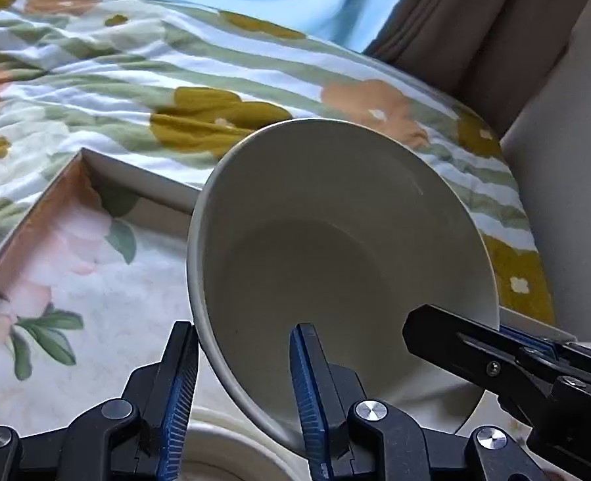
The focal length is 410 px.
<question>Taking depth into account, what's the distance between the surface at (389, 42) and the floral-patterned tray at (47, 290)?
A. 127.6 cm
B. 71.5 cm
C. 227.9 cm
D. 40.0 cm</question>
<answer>A. 127.6 cm</answer>
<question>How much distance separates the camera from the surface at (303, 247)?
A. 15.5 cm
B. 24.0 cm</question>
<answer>A. 15.5 cm</answer>
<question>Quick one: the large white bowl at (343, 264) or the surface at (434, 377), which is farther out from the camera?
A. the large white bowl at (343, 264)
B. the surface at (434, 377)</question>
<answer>A. the large white bowl at (343, 264)</answer>
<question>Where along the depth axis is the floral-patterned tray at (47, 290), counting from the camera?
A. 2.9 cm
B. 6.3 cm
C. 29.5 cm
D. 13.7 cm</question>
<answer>C. 29.5 cm</answer>
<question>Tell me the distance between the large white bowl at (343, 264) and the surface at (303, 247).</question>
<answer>1.8 cm</answer>
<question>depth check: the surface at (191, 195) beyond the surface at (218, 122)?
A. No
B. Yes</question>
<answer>A. No</answer>
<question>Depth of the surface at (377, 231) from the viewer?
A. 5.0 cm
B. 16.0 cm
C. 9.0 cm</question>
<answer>B. 16.0 cm</answer>
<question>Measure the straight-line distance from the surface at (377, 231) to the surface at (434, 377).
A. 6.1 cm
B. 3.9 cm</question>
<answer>A. 6.1 cm</answer>
